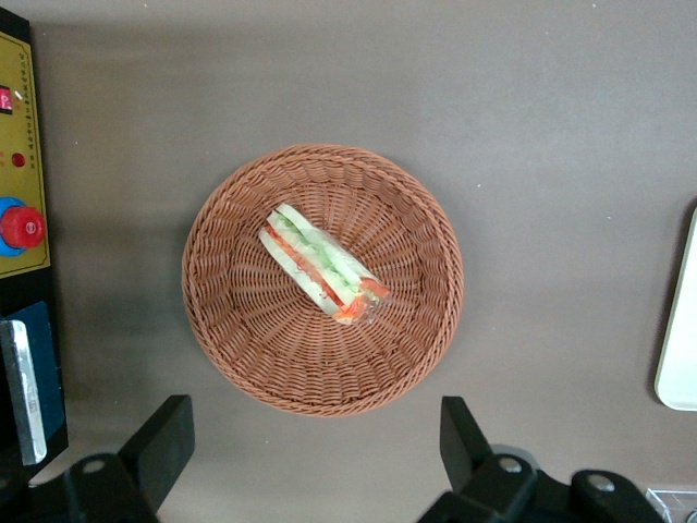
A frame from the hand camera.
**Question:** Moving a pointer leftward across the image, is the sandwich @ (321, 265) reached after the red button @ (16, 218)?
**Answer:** no

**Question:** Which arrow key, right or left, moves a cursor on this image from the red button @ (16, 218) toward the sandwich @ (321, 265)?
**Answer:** right

